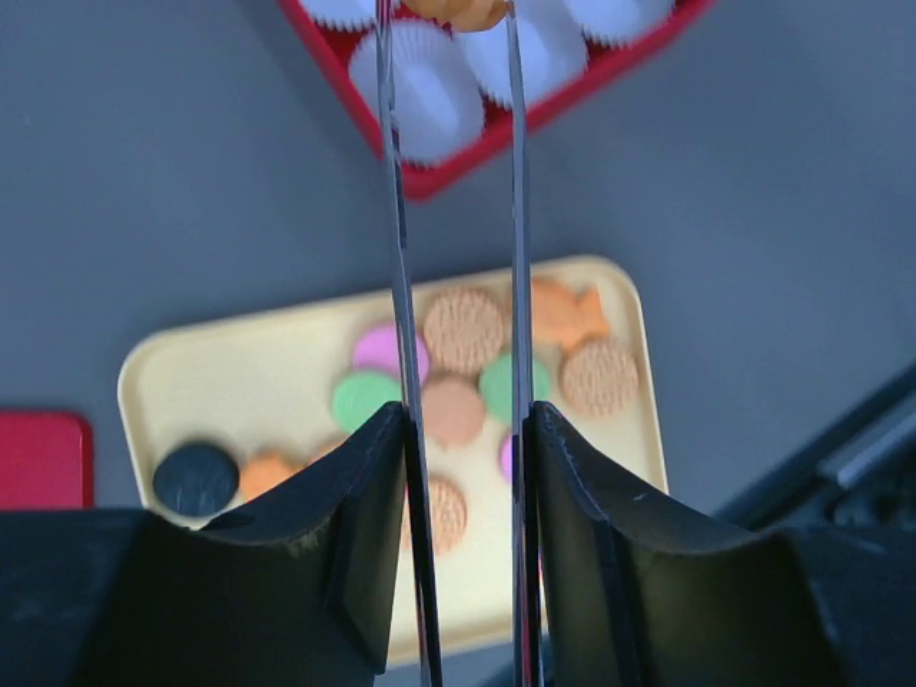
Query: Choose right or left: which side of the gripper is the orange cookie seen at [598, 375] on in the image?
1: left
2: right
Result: 2: right
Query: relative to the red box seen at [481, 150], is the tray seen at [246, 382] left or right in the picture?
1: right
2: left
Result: 2: left
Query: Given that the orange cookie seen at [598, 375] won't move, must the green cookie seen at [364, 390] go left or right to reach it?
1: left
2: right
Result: 2: right
